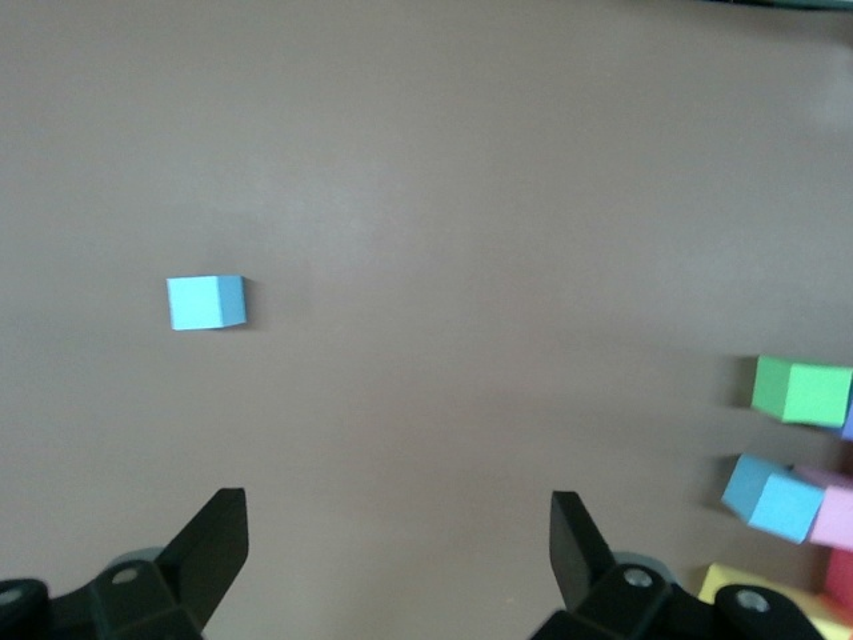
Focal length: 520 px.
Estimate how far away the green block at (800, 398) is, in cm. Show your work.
Real size ≈ 6.2 cm
Opposite edges: (798, 422), (805, 363)
Apparent size = √((805 − 798)² + (422 − 363)²) = 59 px
Depth = focal length × real size ÷ apparent size = 520 × 6.2 ÷ 59 = 54.6 cm
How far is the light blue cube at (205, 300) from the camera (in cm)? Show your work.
Real size ≈ 5.9 cm
Opposite edges: (204, 276), (208, 328)
Apparent size = √((208 − 204)² + (328 − 276)²) = 52 px
Depth = focal length × real size ÷ apparent size = 520 × 5.9 ÷ 52 = 59.0 cm
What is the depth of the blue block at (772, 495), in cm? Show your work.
Real size ≈ 7.2 cm
Opposite edges: (759, 528), (785, 468)
Apparent size = √((785 − 759)² + (528 − 468)²) = 65 px
Depth = focal length × real size ÷ apparent size = 520 × 7.2 ÷ 65 = 57.6 cm
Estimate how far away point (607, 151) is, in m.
0.581
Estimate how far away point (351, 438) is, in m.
0.647
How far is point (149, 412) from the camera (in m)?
0.669
